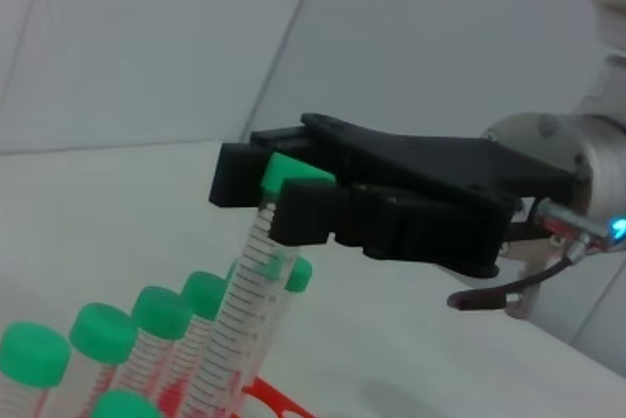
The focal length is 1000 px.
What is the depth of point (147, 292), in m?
0.364
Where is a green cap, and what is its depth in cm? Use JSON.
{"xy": [33, 352], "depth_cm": 29.6}
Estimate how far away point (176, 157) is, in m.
0.926
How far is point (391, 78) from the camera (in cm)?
98.6
